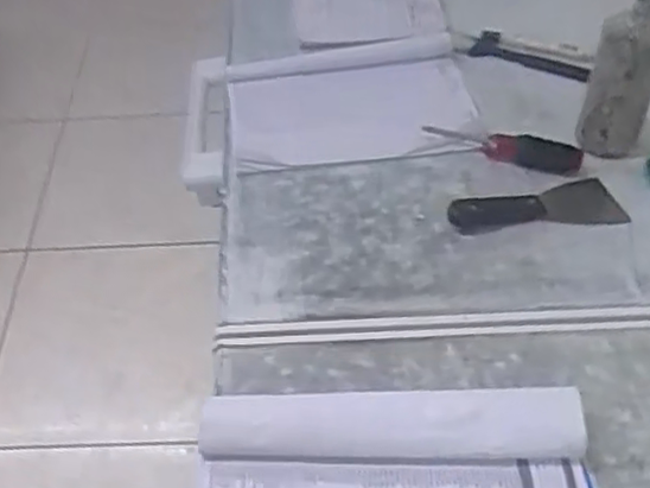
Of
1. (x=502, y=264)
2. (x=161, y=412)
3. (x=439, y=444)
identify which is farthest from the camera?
(x=161, y=412)

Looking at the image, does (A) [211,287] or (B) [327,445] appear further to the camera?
(A) [211,287]

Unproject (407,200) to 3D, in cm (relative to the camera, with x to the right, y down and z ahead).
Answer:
(8.8, -4.7, 87.3)

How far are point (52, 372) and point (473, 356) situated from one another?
155.1cm

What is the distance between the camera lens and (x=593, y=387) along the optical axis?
2.299 ft

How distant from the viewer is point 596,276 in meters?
0.806

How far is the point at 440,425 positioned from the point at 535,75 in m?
0.601

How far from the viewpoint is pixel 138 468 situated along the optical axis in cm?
154.9

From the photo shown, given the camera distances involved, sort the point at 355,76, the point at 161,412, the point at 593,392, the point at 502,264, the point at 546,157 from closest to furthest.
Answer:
1. the point at 593,392
2. the point at 502,264
3. the point at 546,157
4. the point at 355,76
5. the point at 161,412

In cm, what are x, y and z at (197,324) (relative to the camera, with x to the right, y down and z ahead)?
(-31.6, 20.0, 193.6)

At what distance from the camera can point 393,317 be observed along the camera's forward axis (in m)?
0.754

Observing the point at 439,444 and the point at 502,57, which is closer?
the point at 439,444

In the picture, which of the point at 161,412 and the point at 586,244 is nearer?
the point at 586,244

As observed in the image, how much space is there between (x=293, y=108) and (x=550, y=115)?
33.7cm

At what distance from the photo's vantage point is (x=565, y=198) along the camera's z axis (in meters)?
0.883

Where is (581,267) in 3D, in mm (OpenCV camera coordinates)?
(253, 24, 816)

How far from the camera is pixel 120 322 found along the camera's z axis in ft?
6.590

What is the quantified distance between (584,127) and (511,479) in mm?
455

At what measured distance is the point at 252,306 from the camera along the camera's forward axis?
0.753 metres

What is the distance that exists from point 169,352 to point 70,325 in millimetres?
299

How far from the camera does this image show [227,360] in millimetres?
731

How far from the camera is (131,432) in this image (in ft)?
6.182

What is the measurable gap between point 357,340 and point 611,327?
0.766 feet
